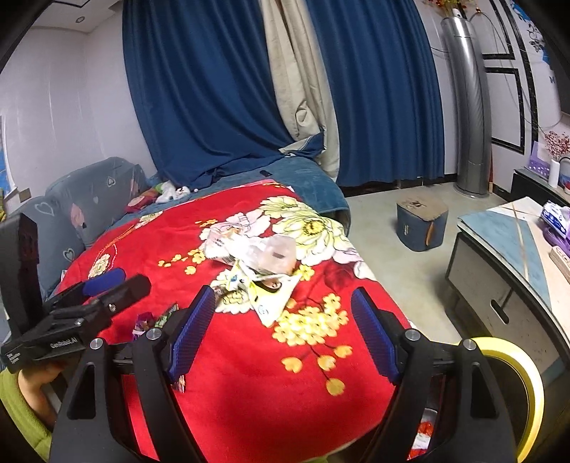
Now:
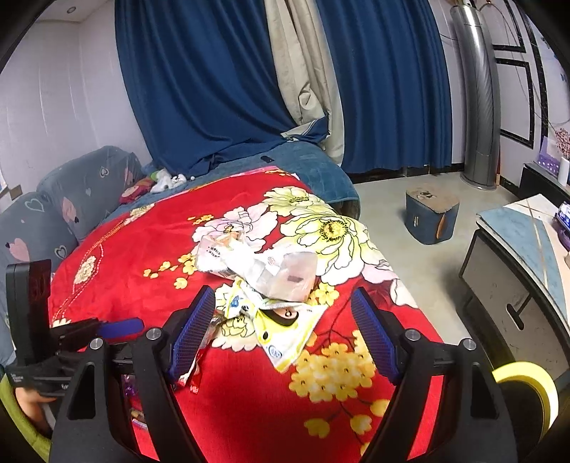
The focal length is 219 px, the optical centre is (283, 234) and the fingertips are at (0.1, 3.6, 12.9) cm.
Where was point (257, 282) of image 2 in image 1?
[250, 258]
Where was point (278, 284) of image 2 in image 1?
[266, 258]
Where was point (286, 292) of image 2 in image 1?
[272, 265]
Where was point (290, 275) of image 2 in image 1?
[274, 252]
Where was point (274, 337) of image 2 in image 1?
[262, 299]
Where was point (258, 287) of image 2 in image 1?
[251, 263]
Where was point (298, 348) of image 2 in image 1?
[280, 307]
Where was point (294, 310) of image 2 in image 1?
[278, 281]
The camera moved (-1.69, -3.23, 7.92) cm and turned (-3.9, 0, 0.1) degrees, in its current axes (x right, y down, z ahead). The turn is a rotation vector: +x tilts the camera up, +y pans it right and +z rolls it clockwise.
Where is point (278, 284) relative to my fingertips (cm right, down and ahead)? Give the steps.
In image 1: (266, 258)
Lens distortion: small
Without the rotation = (266, 258) rotated by (3.9, 0, -0.1) degrees = (266, 243)
Shift in y = 243 - 284 = -41 px
Pixels from centre = 243 - 234 = 9 px
Depth = (focal length * move down - pixels from centre * move ahead) / shift = (219 * (-3.23) - 9 * 7.92) / (-41) = (-707.37 - 71.28) / (-41) = -778.65 / (-41) = 19.0 cm
Right of the camera = (x - centre x) * depth / focal length = (278 - 283) * 19.0 / 219 = -0.4 cm
Down from the camera = (y - centre y) * depth / focal length = (284 - 234) * 19.0 / 219 = 4.3 cm
Offset = (right, down, depth) - fingertips = (-0.4, 4.3, 19.0) - (0.1, 3.6, 12.9) = (-0.5, 0.7, 6.1) cm
If I closed now, would that point be between the fingertips? no
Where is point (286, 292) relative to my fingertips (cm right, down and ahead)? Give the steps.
In image 1: (272, 265)
Lens distortion: small
Without the rotation = (272, 265) rotated by (3.9, 0, -0.1) degrees = (272, 250)
Shift in y = 250 - 292 = -42 px
Pixels from centre = 250 - 234 = 16 px
Depth = (focal length * move down - pixels from centre * move ahead) / shift = (219 * (-3.23) - 16 * 7.92) / (-42) = (-707.37 - 126.72) / (-42) = -834.09 / (-42) = 19.9 cm
Right of the camera = (x - centre x) * depth / focal length = (286 - 283) * 19.9 / 219 = 0.3 cm
Down from the camera = (y - centre y) * depth / focal length = (292 - 234) * 19.9 / 219 = 5.3 cm
Offset = (right, down, depth) - fingertips = (0.3, 5.3, 19.9) - (0.1, 3.6, 12.9) = (0.2, 1.7, 7.0) cm
If I closed now, would that point be between the fingertips? no
